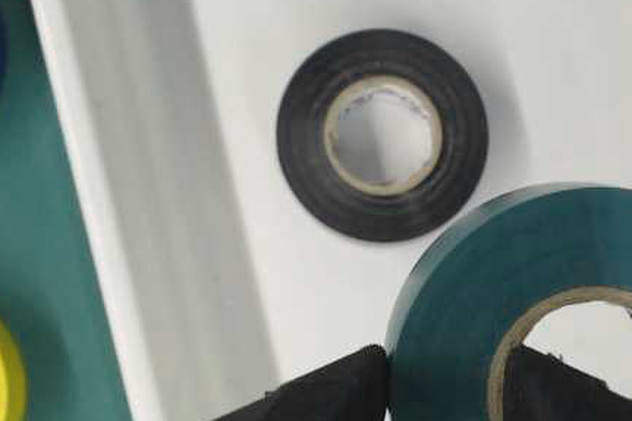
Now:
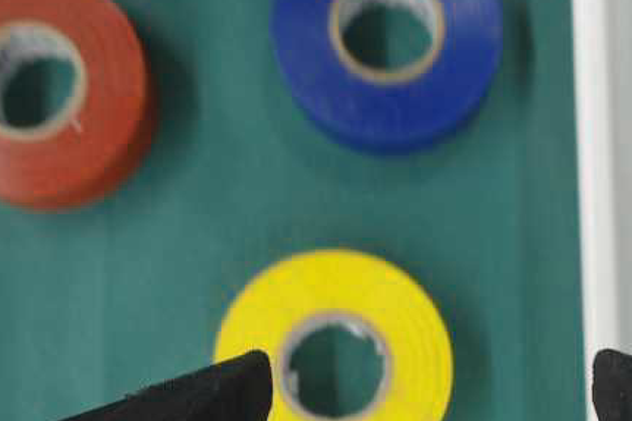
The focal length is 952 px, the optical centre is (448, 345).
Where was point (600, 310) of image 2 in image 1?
[116, 295]
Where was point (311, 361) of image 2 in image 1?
out of view
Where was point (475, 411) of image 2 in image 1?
[60, 407]
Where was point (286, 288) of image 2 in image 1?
out of view
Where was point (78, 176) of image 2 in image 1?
out of view
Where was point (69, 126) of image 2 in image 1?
out of view
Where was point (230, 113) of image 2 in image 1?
out of view
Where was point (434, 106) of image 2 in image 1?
out of view
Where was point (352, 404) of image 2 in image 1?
out of view
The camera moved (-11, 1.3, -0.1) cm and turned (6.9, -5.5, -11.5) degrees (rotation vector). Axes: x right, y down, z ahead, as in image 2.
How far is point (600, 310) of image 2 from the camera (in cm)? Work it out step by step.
Match in image 1: (116, 295)
Lens distortion: small
Without the rotation = (116, 295) rotated by (-6.9, 5.5, 11.5) degrees = (220, 355)
Parallax in x = 220 - 600 = -380 px
Pixels from centre = 220 - 448 = -228 px
Depth = (focal length · move right - pixels from centre · move ahead) / parallax = (952 · (-11) - (-228) · (-0.1)) / (-380) = (-10472 - 22.8) / (-380) = -10494.8 / (-380) = 27.6 cm
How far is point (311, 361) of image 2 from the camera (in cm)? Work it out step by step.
Match in image 1: out of view, so can't triangulate
Depth ≈ 31.4 cm
